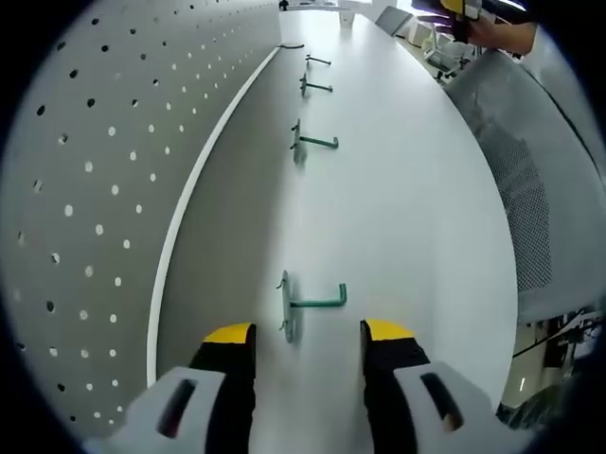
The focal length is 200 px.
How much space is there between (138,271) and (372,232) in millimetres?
178

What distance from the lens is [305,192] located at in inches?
6.28

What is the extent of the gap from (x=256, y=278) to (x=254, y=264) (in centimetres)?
1.0

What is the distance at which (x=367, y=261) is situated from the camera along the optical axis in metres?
0.138

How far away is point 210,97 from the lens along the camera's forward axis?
15.8cm

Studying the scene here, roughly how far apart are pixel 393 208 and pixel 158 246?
19.4 cm

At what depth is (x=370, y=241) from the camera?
0.470ft

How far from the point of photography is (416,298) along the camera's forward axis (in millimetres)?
126

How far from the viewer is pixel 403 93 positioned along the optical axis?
23.0cm

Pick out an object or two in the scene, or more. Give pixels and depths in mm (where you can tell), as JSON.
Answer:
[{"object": "white table", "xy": [407, 199], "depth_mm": 157}, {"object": "green hook assembly", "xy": [305, 305], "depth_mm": 126}, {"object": "white perforated mounting plate", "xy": [104, 161]}]

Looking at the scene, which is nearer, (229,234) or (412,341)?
(412,341)

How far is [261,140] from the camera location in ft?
0.602

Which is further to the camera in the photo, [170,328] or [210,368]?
[170,328]

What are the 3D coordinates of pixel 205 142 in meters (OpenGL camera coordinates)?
(-0.104, 0.092, -0.175)

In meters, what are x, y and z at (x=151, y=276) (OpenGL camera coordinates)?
(-0.120, -0.036, -0.119)

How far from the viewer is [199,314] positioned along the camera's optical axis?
0.123m

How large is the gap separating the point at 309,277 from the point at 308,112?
0.181 m

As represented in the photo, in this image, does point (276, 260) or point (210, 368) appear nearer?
point (210, 368)
